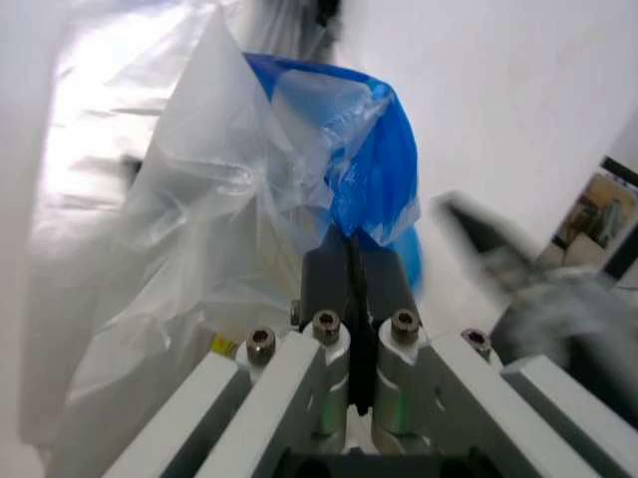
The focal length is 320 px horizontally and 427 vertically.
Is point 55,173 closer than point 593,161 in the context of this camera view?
Yes

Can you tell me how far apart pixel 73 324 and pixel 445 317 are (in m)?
0.493

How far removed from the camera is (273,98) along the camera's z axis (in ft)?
0.463

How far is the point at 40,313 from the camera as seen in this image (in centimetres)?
21.4

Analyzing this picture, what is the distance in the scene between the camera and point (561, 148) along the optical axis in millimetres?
444

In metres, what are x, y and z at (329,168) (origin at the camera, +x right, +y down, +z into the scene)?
(0.004, -0.022, 0.128)

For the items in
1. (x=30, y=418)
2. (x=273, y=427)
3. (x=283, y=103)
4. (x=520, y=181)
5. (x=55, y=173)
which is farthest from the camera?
(x=520, y=181)

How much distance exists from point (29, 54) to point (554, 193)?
2.010ft

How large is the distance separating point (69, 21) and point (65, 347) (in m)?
0.167

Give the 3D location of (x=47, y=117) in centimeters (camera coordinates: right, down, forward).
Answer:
(-19.9, -6.9, 23.5)

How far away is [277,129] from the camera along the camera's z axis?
0.140m

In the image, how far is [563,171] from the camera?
18.46 inches

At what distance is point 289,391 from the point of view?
0.067m

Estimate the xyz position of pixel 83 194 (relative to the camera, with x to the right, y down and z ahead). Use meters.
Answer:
(-0.150, -0.023, 0.204)

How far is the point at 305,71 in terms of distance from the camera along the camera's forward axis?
0.136m

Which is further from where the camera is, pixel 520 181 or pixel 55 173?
pixel 520 181

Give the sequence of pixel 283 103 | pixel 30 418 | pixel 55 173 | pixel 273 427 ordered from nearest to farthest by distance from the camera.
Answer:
pixel 273 427, pixel 283 103, pixel 55 173, pixel 30 418

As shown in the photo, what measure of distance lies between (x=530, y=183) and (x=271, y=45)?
0.402m

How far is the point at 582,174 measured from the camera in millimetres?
488

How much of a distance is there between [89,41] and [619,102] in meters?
0.604

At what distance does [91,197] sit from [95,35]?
0.258 feet

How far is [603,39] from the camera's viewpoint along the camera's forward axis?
379mm
